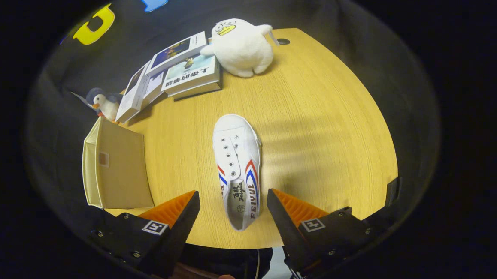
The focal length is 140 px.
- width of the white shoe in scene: 7.5 centimetres
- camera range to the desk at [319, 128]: 25.8 centimetres
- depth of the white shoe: 24.0 centimetres
